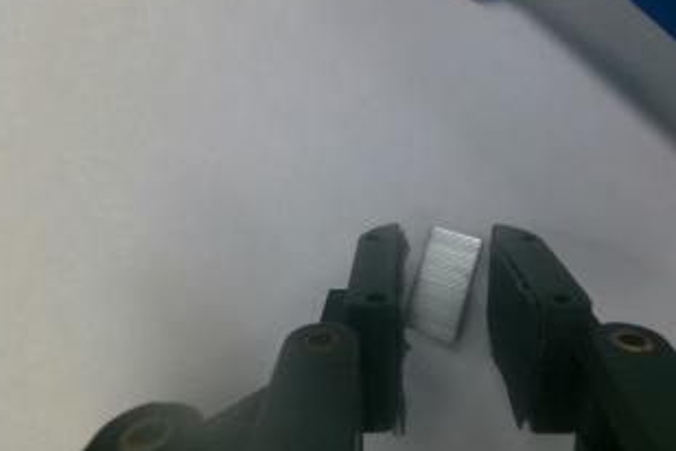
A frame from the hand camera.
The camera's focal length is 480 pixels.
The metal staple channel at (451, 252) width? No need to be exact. roughly 1 centimetre
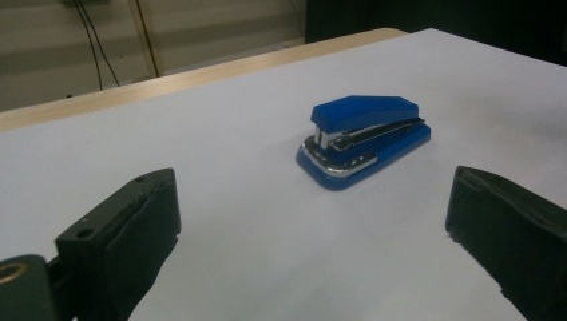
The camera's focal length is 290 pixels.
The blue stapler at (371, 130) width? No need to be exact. roughly 7 centimetres
